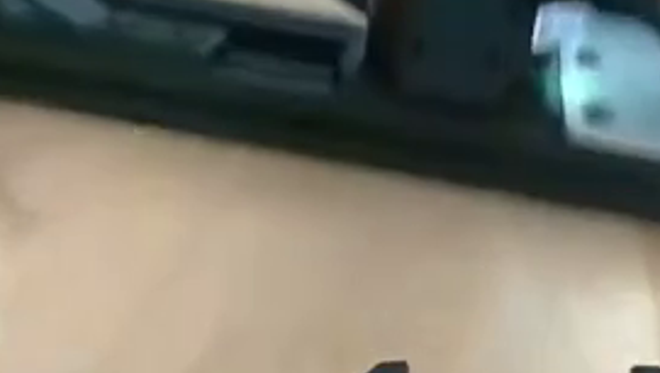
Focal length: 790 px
Input: So how far away from us is pixel <644, 1> in this picture in metres? Leave out the unit.
Output: 0.216
Input: Along the viewing direction, how far away is pixel <103, 269> in metres? Leave out the unit.
Output: 0.175
Input: pixel <573, 208> further than 0.1 m from cam
Return a boolean.
Output: True
Input: At what distance from the camera does pixel <439, 6> appear in metres? Leave out the unit.
Output: 0.211
Input: Tell me the distance from the camera to pixel <327, 271>. Use metres. Leave out the unit.
Output: 0.180
Input: Is it pixel <539, 266> or pixel <437, 362> that's farther from the camera?
Output: pixel <539, 266>
Input: Estimate how far pixel <439, 6> lies from pixel <437, 362> in the physical scene. Use metres. Leave out the unit.
Output: 0.101
